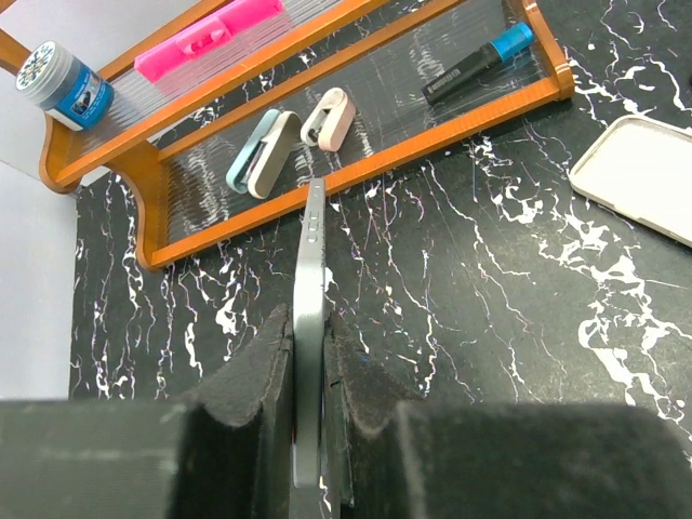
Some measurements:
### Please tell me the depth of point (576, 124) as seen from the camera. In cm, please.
41.3

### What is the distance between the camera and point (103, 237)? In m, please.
0.662

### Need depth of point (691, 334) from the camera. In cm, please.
32.1

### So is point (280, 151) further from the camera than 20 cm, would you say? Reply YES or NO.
YES

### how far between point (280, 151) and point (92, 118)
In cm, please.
20.0

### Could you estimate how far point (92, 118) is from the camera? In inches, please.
18.6

